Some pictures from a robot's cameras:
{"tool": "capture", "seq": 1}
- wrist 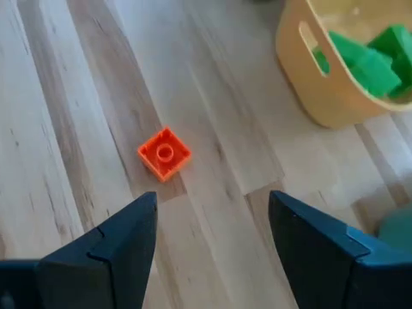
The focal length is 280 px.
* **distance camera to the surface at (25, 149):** 222 millimeters
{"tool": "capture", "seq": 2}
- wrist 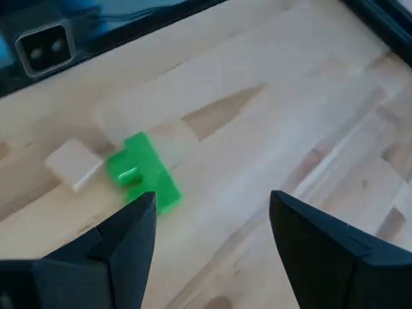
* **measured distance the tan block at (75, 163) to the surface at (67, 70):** 111 millimeters
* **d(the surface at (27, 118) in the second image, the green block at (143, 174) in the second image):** 116 millimeters
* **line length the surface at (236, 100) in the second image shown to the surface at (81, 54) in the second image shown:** 167 millimeters
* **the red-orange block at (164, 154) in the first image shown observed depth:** 222 millimeters
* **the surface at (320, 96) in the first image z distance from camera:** 239 millimeters
